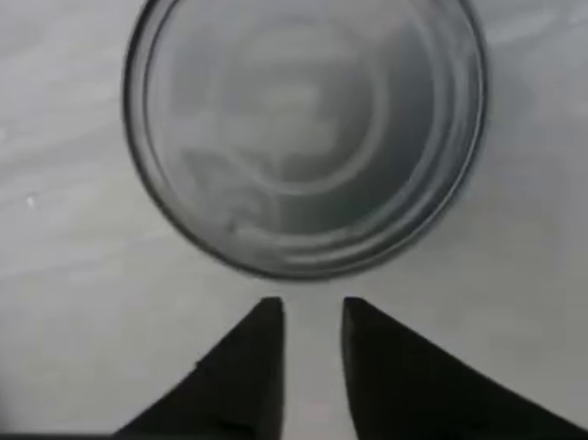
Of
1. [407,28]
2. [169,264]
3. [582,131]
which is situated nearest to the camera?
[407,28]

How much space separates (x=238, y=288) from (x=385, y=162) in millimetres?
66

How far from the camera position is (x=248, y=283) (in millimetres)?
171

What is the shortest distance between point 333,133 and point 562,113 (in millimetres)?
65

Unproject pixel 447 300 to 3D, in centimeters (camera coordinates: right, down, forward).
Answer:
(4.6, 2.4, 16.3)

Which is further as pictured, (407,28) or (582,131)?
(582,131)

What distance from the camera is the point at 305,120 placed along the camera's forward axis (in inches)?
5.21

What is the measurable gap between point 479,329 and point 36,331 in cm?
15.2

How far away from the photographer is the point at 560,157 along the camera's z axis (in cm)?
15.0

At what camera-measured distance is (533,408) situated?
0.211 ft

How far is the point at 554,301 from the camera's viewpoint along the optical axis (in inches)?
6.23

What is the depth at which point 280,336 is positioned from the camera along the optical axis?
8.9 centimetres

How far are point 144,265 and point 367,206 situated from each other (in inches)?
3.19

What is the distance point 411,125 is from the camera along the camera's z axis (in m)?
0.132

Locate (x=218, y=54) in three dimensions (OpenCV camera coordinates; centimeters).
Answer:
(-1.8, -4.0, 12.9)

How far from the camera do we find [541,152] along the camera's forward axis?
0.495 feet

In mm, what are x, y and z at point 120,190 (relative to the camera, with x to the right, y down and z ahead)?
(-57, -10, 170)

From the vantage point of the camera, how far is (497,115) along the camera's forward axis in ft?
0.493

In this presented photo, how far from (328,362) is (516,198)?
0.076m

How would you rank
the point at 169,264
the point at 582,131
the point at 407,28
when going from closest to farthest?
the point at 407,28
the point at 582,131
the point at 169,264

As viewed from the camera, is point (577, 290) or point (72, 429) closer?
point (577, 290)

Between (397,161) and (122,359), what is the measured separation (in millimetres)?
118
